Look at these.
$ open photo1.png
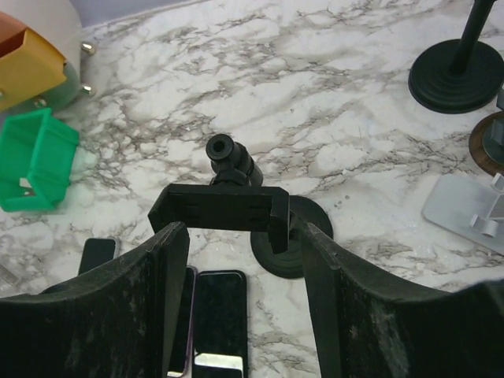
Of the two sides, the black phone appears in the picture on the left.
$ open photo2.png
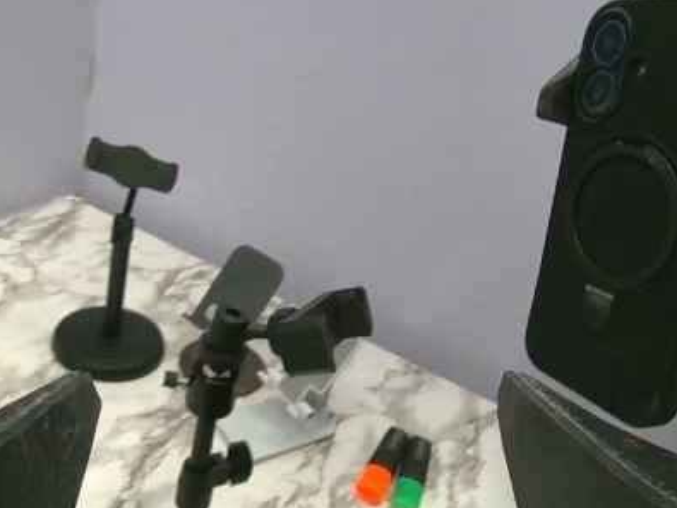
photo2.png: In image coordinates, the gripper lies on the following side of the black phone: left.
